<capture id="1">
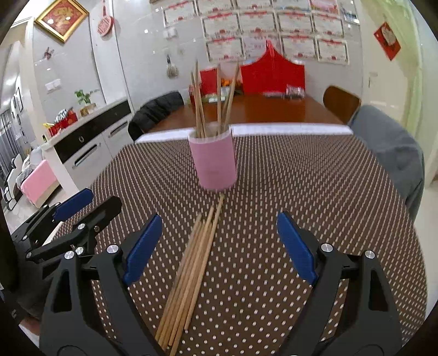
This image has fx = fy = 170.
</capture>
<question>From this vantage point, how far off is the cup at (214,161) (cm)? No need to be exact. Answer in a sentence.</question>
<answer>The picture puts the cup at (214,161) at a depth of 30 cm.</answer>
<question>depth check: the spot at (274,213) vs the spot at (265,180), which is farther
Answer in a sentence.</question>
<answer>Of the spot at (274,213) and the spot at (265,180), the one farther from the camera is the spot at (265,180).</answer>
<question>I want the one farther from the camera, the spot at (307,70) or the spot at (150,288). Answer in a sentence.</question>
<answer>Given the spot at (307,70) and the spot at (150,288), the farther one from the lens is the spot at (307,70).</answer>
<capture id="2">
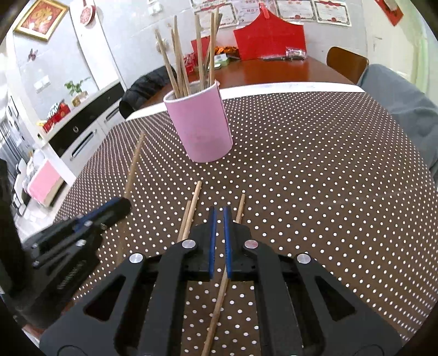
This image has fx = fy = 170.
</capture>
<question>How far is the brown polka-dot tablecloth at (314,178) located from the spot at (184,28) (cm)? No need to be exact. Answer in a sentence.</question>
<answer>The direct distance between the brown polka-dot tablecloth at (314,178) and the spot at (184,28) works out to 128 cm.</answer>
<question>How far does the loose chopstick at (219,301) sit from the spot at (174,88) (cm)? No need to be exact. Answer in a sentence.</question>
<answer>The distance of the spot at (174,88) from the loose chopstick at (219,301) is about 29 cm.</answer>
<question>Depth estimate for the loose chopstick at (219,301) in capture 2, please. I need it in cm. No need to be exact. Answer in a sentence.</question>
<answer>The camera's distance to the loose chopstick at (219,301) in capture 2 comes out to 12 cm.</answer>
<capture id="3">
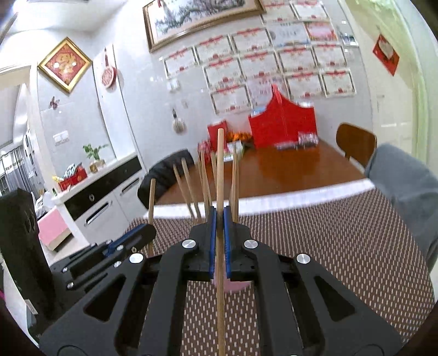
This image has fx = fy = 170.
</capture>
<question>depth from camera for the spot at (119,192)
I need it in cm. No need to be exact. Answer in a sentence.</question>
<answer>The picture puts the spot at (119,192) at a depth of 122 cm.</answer>
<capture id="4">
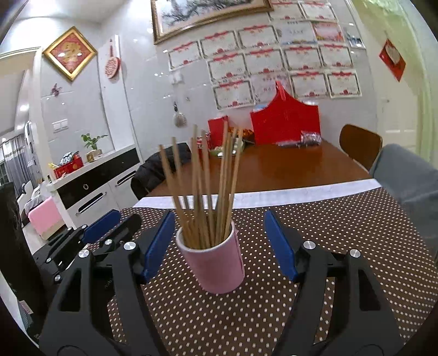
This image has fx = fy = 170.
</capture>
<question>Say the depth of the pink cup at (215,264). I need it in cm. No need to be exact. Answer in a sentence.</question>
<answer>In camera coordinates, the pink cup at (215,264) has a depth of 19 cm.</answer>
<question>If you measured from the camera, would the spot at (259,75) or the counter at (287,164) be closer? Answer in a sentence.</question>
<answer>In the depth comparison of the spot at (259,75) and the counter at (287,164), the closer one is the counter at (287,164).</answer>
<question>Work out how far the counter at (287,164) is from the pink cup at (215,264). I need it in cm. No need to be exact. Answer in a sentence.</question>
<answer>The estimated distance from the pink cup at (215,264) to the counter at (287,164) is 55 cm.</answer>
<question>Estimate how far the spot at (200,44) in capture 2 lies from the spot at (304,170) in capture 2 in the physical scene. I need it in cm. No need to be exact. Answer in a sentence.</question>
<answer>The spot at (200,44) in capture 2 lies at a distance from the spot at (304,170) in capture 2 of about 25 cm.</answer>
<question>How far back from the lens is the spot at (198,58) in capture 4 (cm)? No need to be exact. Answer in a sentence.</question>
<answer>The camera sees the spot at (198,58) in capture 4 at a depth of 105 cm.</answer>
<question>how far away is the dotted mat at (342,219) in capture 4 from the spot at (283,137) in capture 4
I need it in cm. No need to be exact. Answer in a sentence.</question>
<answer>From the spot at (283,137) in capture 4 to the dotted mat at (342,219) in capture 4 it is 73 cm.</answer>
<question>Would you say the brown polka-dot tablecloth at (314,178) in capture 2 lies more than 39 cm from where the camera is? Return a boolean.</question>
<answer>false</answer>
